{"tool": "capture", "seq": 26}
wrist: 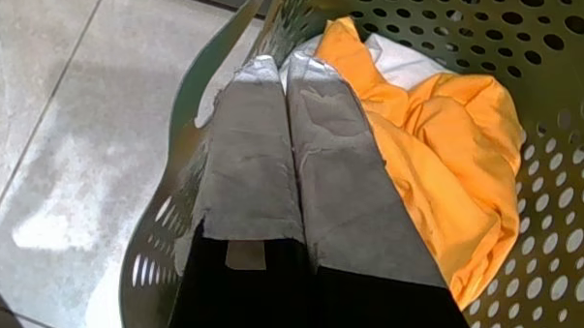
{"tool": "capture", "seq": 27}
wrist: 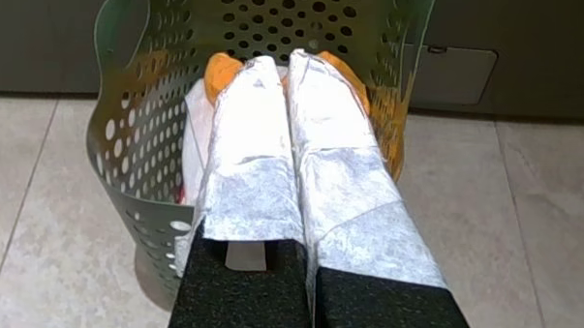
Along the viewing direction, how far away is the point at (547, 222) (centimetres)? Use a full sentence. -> The point at (547, 222) is at a depth of 87.4 cm.
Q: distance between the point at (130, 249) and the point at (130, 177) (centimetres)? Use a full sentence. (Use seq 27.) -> The actual distance between the point at (130, 249) and the point at (130, 177) is close to 21.1 cm.
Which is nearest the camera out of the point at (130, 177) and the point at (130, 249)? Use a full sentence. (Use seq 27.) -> Comparing how far the point at (130, 177) and the point at (130, 249) are from the camera, the nearer is the point at (130, 177).
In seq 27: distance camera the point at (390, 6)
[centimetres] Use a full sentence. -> The distance between the camera and the point at (390, 6) comes out to 71.6 cm.
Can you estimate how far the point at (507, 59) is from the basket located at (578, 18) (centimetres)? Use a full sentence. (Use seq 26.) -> Measured in 3D, the distance from the basket located at (578, 18) to the point at (507, 59) is 8.2 cm.
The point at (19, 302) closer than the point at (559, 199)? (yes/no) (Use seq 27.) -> Yes.
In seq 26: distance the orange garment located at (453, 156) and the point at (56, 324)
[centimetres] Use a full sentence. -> In the real scene, the orange garment located at (453, 156) and the point at (56, 324) are separated by 40.6 cm, point to point.
